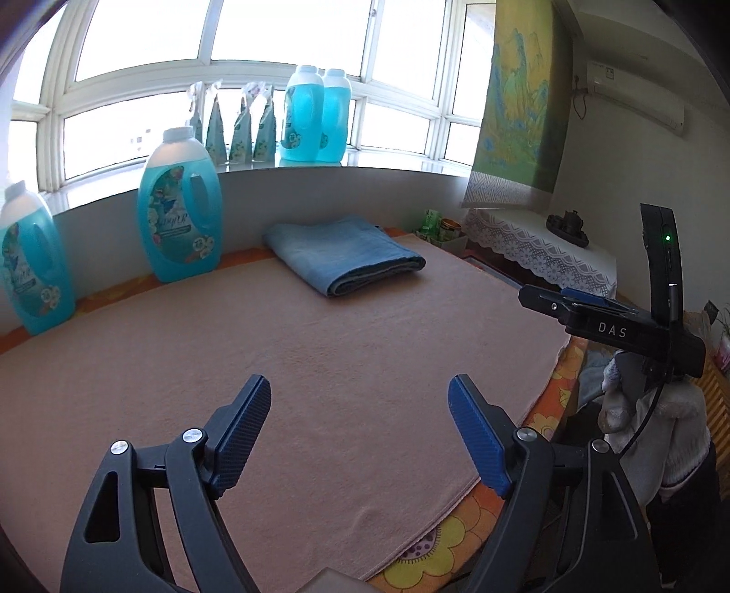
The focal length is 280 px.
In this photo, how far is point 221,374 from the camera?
303mm

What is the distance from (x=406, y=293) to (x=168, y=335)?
407 millimetres

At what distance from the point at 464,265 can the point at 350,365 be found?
1.496 feet

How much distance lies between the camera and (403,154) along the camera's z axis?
1612 millimetres

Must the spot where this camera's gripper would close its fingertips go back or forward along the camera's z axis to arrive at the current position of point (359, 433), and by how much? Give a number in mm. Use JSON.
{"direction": "forward", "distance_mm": 137}

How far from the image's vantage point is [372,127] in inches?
56.00

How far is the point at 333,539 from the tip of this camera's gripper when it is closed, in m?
0.166

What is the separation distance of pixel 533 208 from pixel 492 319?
4.732ft

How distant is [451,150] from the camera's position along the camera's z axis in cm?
169.2

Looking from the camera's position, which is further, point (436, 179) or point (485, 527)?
point (436, 179)

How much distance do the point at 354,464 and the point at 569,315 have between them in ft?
0.726

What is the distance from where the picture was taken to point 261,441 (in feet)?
0.795

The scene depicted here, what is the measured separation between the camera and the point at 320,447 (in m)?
0.249

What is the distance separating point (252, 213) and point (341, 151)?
11.99 inches

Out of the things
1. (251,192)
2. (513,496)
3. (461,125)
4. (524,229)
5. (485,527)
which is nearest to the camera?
(513,496)

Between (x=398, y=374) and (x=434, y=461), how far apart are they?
0.126 meters

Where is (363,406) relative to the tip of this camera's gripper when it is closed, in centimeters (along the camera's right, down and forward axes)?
(0.5, 8.1, 16.8)

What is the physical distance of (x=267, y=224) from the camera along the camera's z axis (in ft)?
1.912

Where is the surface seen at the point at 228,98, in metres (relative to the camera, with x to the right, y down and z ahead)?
(-0.546, -0.846, 0.853)

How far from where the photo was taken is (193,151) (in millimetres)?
354

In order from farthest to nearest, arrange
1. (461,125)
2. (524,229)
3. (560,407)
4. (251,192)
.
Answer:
(461,125), (524,229), (251,192), (560,407)

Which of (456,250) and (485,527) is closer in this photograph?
(485,527)

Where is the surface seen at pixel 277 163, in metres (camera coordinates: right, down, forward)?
(-0.194, -0.328, 0.591)

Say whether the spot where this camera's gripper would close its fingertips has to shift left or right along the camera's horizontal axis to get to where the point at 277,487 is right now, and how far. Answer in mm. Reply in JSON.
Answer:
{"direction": "left", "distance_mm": 73}

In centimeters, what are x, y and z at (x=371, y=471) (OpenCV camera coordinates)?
(1.1, 15.9, 23.2)

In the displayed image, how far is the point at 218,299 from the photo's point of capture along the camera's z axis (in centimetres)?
42.7

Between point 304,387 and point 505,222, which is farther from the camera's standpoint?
point 505,222
